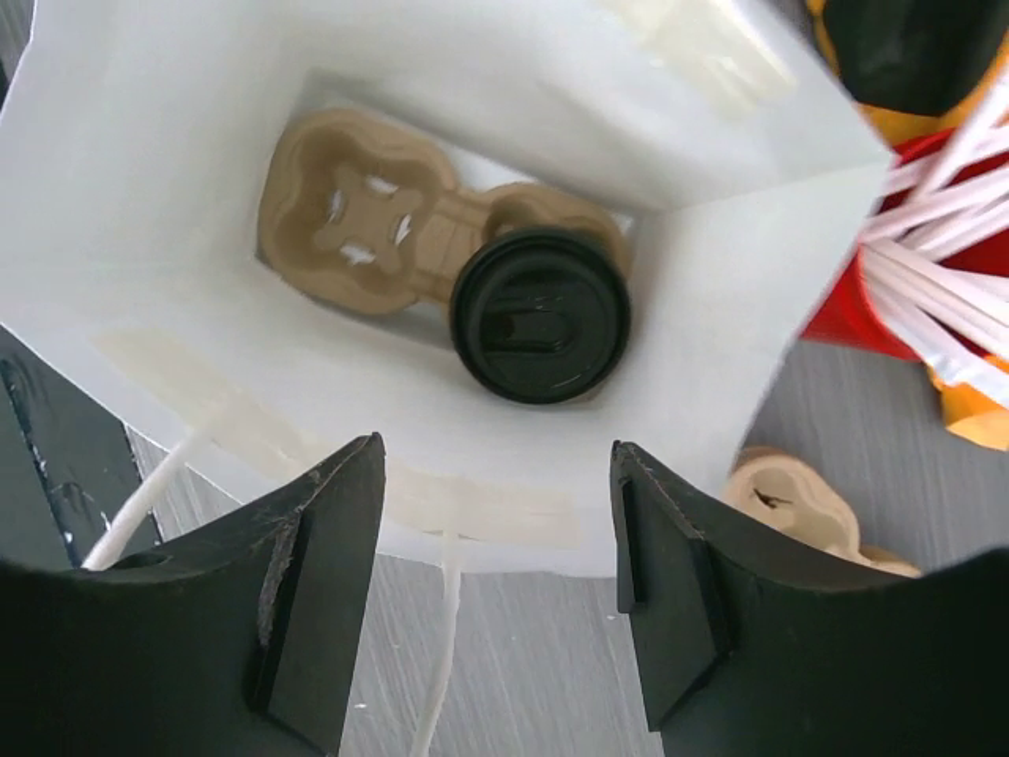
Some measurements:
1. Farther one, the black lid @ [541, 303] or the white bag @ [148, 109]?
The black lid.
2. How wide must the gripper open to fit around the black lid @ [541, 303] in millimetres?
84mm.
